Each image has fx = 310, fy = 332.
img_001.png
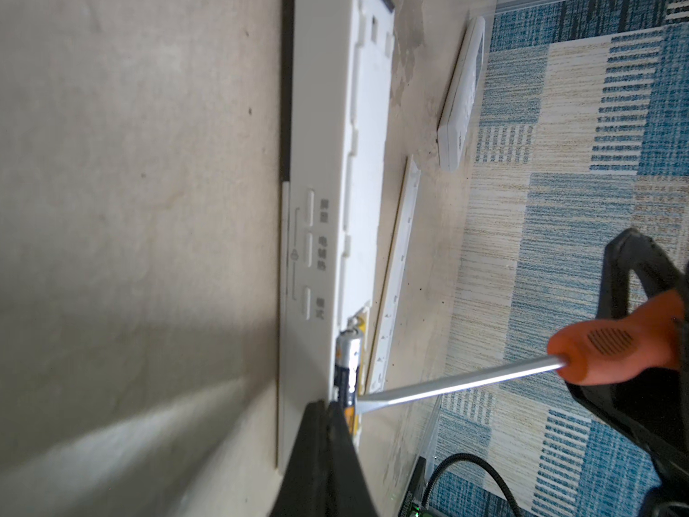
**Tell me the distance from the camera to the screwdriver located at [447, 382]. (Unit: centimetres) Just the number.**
12.9

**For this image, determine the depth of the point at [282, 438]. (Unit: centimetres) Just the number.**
11.0

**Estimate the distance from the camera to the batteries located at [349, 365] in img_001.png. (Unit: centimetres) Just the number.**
9.9

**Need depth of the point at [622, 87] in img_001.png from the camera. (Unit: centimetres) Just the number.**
52.8

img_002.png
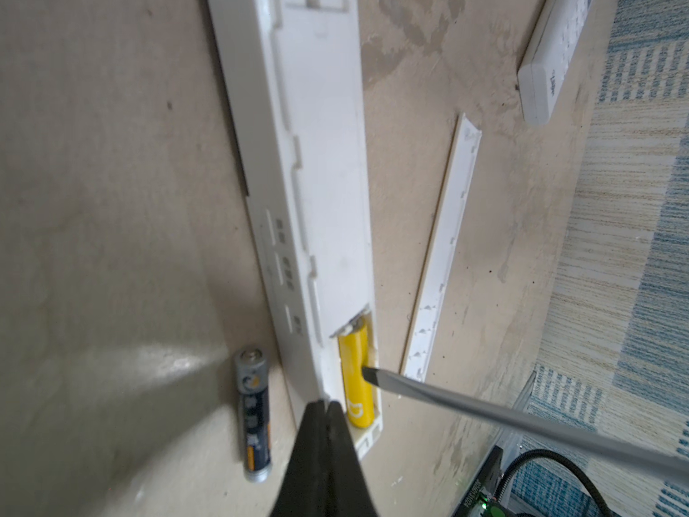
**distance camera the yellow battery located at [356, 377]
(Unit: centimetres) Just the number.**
10.4

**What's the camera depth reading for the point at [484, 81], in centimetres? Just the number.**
18.2

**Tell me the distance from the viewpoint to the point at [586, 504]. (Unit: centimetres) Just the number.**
60.2

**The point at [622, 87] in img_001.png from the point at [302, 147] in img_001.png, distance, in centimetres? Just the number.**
68.7

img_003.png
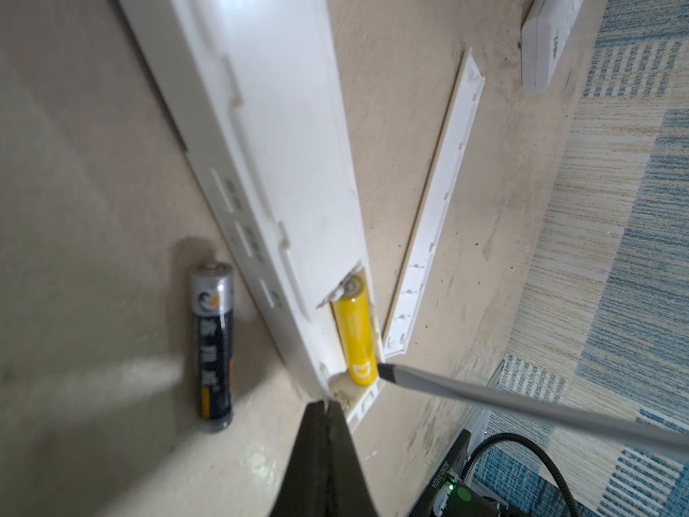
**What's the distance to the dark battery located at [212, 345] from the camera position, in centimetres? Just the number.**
7.2

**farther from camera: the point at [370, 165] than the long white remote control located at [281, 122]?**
yes

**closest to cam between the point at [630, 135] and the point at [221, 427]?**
point at [221, 427]

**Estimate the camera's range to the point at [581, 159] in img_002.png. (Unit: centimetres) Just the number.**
49.0

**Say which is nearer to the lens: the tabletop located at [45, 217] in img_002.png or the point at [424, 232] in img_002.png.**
tabletop located at [45, 217] in img_002.png

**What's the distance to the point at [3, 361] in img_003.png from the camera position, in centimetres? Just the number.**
4.9

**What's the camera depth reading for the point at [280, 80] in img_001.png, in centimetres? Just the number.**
8.5

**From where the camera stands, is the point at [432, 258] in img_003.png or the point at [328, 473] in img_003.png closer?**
point at [328, 473] in img_003.png

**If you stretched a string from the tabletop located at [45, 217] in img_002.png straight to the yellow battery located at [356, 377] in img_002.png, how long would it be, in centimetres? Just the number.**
9.0

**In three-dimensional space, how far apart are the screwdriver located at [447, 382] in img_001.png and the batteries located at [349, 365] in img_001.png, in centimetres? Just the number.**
5.3

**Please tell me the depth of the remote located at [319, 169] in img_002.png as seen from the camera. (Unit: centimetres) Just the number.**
7.2

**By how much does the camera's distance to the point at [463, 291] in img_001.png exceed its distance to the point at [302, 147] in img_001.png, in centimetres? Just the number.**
57.5

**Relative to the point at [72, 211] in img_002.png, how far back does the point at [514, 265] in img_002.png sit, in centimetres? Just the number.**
26.9

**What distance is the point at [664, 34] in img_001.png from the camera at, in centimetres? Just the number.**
50.2

